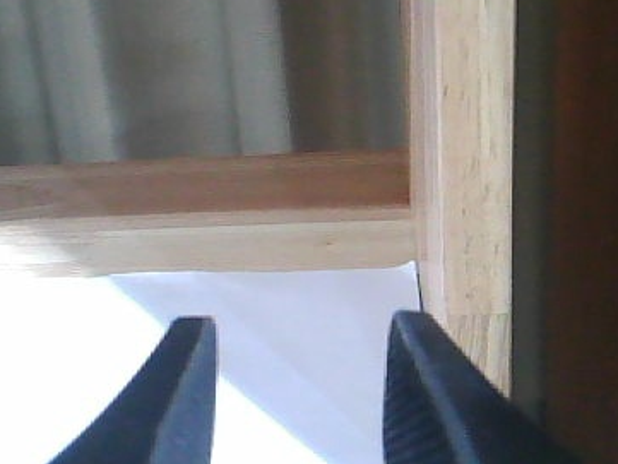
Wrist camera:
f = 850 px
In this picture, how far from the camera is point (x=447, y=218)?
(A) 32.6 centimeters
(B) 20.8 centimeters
B
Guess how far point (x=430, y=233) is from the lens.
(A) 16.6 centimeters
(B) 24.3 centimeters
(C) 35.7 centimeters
B
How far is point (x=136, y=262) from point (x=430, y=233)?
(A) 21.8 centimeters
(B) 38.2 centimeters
A
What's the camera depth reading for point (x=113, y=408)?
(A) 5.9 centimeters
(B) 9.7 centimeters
B
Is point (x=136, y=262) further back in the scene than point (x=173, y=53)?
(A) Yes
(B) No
B
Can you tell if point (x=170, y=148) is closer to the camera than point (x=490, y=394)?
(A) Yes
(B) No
B
